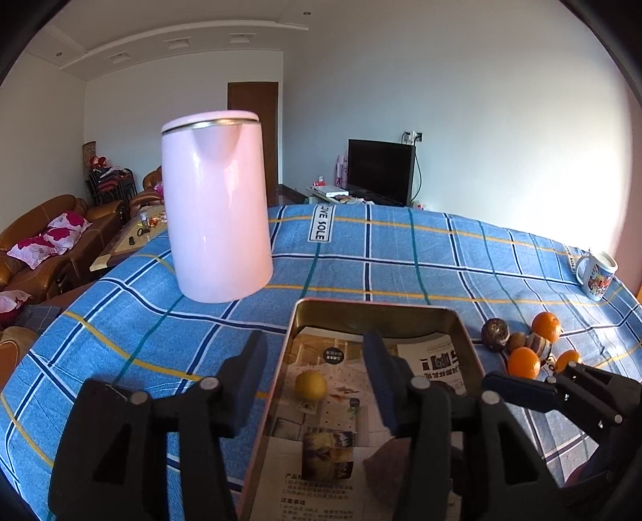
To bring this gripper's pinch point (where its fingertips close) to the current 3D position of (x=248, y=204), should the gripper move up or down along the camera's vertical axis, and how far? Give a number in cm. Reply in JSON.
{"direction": "up", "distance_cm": 11.2}

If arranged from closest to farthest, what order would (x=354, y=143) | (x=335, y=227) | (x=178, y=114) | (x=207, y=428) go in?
(x=207, y=428), (x=335, y=227), (x=354, y=143), (x=178, y=114)

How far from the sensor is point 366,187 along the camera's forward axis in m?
1.910

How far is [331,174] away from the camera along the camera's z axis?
2.696 meters

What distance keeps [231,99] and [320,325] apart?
4.368 metres

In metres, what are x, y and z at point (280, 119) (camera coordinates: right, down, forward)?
(-0.591, -2.736, 3.694)

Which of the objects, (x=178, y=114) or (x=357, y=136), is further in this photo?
(x=178, y=114)

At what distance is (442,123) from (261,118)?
3.375 meters

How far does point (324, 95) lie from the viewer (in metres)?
2.369

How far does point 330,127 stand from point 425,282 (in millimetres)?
2743

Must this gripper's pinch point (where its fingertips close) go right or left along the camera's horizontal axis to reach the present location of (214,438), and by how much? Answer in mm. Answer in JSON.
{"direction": "left", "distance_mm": 28}

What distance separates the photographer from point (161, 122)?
9.016 feet

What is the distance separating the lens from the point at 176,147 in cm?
19.3

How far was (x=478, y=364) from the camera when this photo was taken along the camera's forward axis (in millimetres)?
144

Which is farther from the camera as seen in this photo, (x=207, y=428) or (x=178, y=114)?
(x=178, y=114)

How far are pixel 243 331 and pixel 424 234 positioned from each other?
32.7cm

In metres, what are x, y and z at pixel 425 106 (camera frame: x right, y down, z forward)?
(0.783, -1.179, 1.287)

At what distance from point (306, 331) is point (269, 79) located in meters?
4.601

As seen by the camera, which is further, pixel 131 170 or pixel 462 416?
pixel 131 170

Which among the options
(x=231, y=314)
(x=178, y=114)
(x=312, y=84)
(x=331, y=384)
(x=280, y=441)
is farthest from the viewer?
(x=178, y=114)

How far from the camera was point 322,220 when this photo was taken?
1.338 ft

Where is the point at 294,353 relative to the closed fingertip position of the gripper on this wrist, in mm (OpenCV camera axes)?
(-18, 37, 82)

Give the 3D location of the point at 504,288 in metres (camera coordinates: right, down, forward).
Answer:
(0.309, 0.023, 0.310)

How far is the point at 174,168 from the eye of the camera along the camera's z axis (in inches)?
8.07

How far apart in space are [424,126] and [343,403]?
1823 mm

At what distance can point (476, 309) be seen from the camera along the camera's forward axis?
0.268 m

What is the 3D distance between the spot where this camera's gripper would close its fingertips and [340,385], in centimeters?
8.2
